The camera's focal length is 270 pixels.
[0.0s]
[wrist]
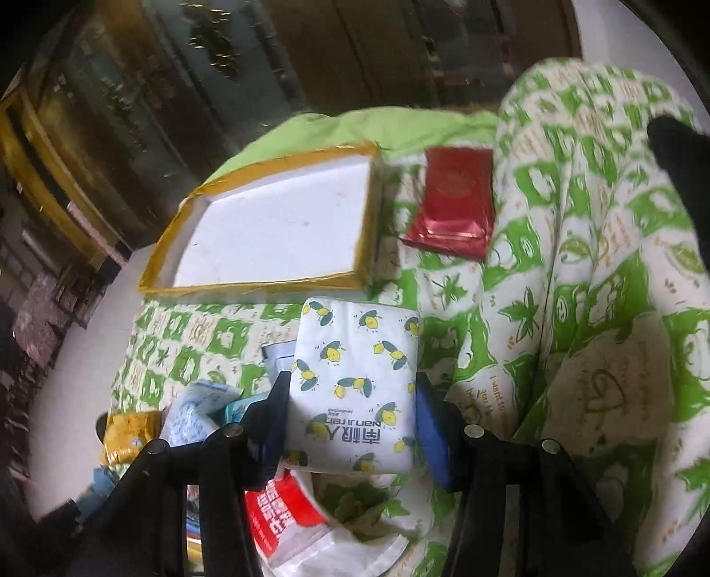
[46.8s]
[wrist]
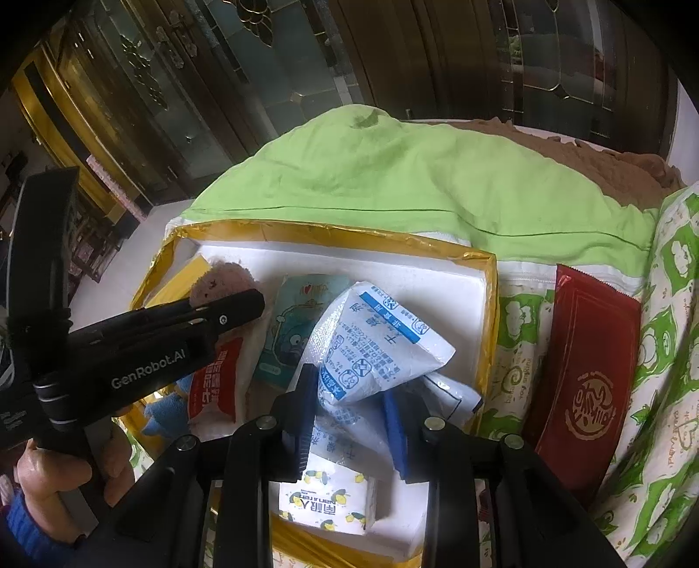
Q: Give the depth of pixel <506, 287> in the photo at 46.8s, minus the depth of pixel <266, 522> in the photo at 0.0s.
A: 5.6 centimeters
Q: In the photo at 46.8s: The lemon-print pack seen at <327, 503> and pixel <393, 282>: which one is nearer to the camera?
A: the lemon-print pack seen at <327, 503>
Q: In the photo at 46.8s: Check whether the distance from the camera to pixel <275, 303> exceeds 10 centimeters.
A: yes
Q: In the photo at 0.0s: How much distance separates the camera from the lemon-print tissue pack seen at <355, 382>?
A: 10.5 centimeters
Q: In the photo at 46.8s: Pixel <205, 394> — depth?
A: 14.0 centimeters
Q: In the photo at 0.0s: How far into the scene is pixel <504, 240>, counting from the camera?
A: 14.3 centimeters
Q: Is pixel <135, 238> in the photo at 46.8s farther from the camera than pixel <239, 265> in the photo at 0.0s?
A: yes
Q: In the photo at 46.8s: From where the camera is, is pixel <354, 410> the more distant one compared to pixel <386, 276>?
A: no
